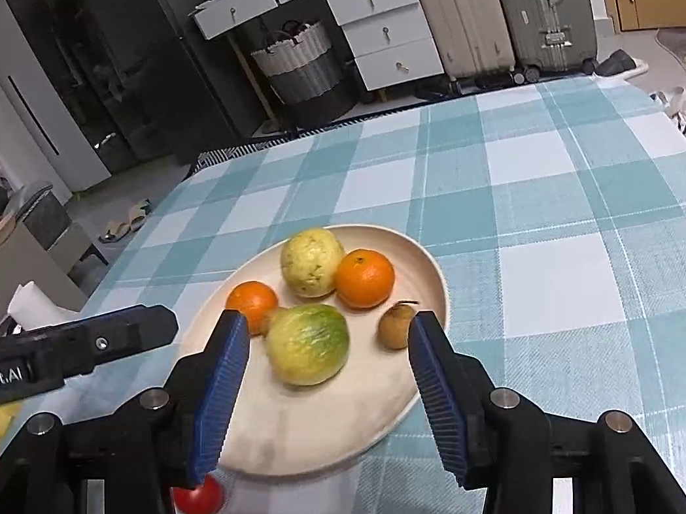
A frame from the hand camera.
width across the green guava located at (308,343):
52mm
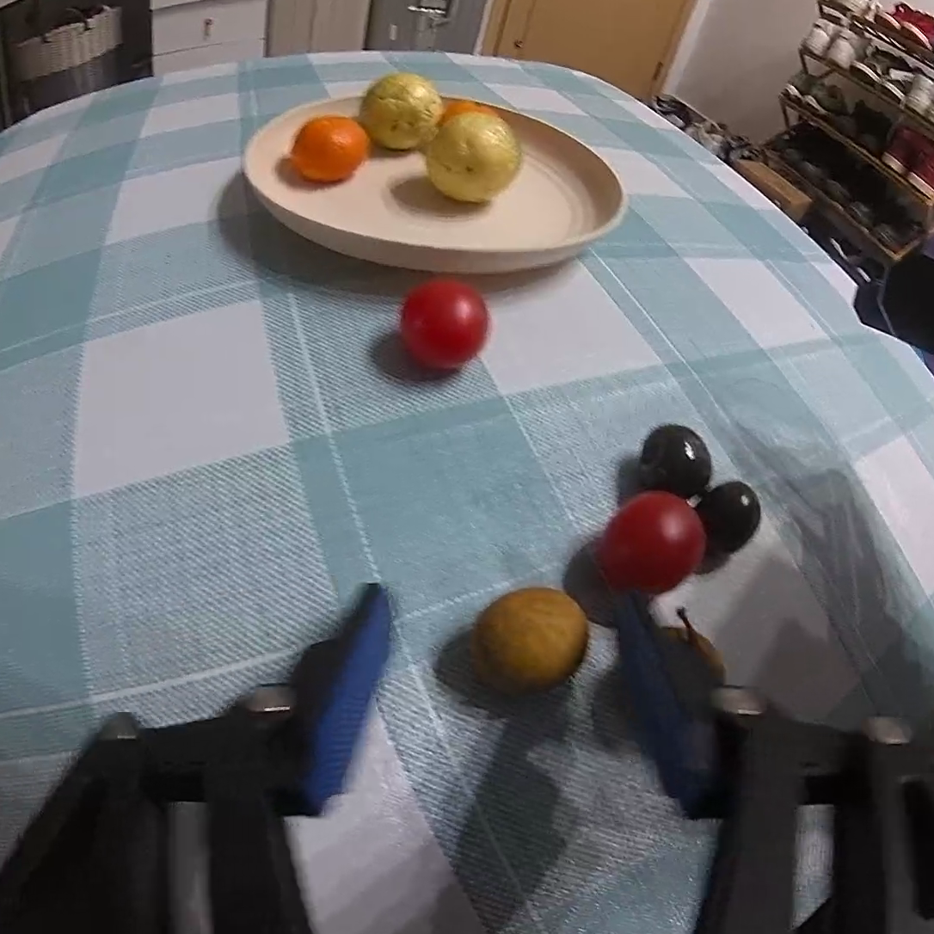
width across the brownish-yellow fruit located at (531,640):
32mm
